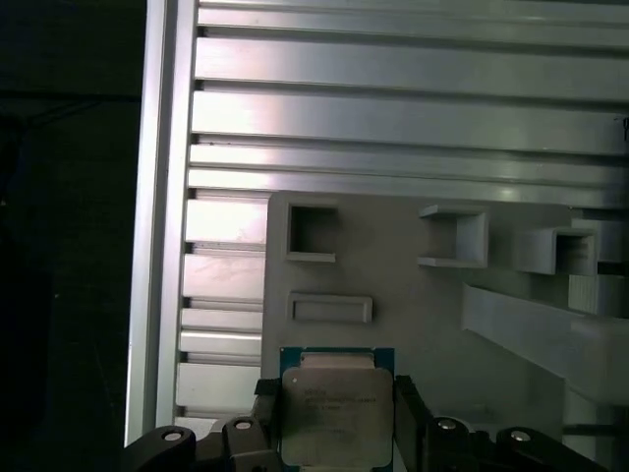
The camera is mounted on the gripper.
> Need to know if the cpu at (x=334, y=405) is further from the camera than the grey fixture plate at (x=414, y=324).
nope
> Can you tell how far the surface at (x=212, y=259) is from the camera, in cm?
Somewhere near 28.5cm.
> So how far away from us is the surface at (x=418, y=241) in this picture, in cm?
I'd say 27.7cm.
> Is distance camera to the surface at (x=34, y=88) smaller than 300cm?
yep
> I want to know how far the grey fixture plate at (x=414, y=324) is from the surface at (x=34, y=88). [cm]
Just about 132.7cm.
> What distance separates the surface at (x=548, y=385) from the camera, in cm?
The surface at (x=548, y=385) sits about 27.7cm away.
